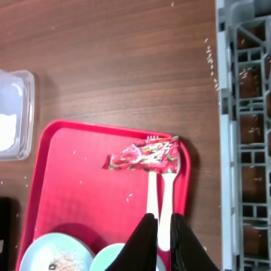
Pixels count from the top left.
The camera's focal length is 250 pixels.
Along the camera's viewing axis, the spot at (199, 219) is 349 mm out.
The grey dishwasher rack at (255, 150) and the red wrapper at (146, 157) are 160 mm apart.
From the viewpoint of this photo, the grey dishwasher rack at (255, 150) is 311 mm away.
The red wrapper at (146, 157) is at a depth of 382 mm.
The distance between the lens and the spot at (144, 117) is 409 mm.
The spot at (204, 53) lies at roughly 373 mm from the camera.
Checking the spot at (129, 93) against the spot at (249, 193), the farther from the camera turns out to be the spot at (129, 93).
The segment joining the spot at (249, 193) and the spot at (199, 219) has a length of 82 mm.
